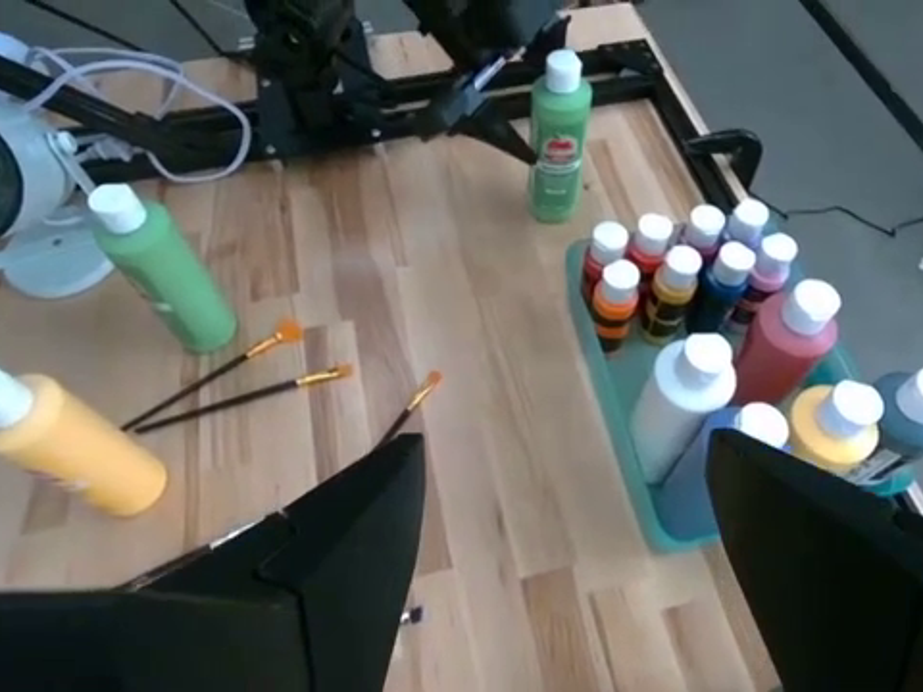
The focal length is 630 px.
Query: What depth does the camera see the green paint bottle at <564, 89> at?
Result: 49 centimetres.
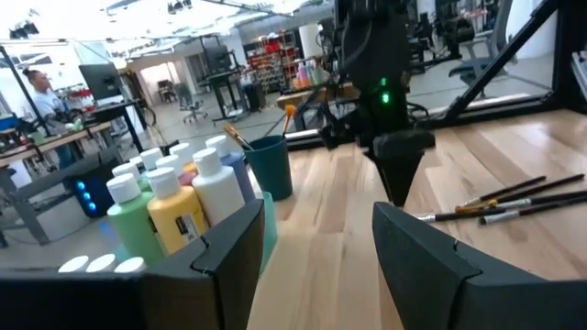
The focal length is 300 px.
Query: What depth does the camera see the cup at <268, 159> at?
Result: 48 centimetres.
